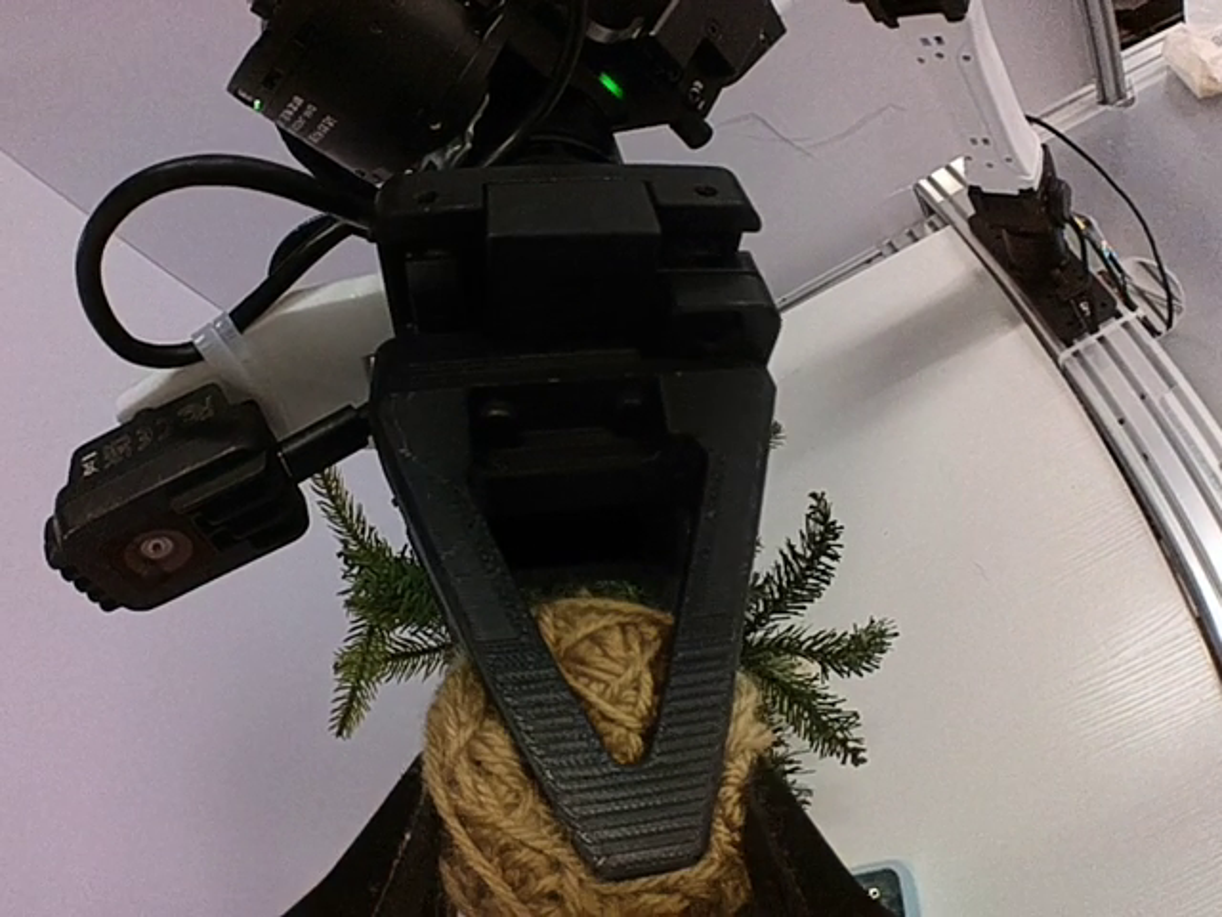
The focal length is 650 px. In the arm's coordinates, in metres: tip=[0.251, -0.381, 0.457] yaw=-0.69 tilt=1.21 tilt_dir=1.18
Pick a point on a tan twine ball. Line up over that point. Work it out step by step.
Tan twine ball: at (510, 864)
Where the gripper would land: (590, 783)
Gap right in the picture ≈ 0.005 m (measured in the arm's xy plane; from this camera angle, the point appears left of the landing spot)
Gap up in the picture ≈ -0.014 m
Picture right, in the arm's axes = (cos(yaw), sin(yaw)) = (cos(-0.69), sin(-0.69)) = (0.771, -0.637)
Picture up, in the arm's axes = (-sin(yaw), cos(yaw)) = (0.637, 0.771)
Move = gap right × picture right + gap up × picture up = 0.005 × (0.771, -0.637) + (-0.014) × (0.637, 0.771) = (-0.005, -0.014) m
New position = tip + move = (0.251, -0.381) + (-0.005, -0.014) = (0.246, -0.395) m
Length of the move = √((-0.005)² + (-0.014)²) = 0.015 m
Lined up before moving (within 0.02 m)? 0.015 < 0.02, so yes
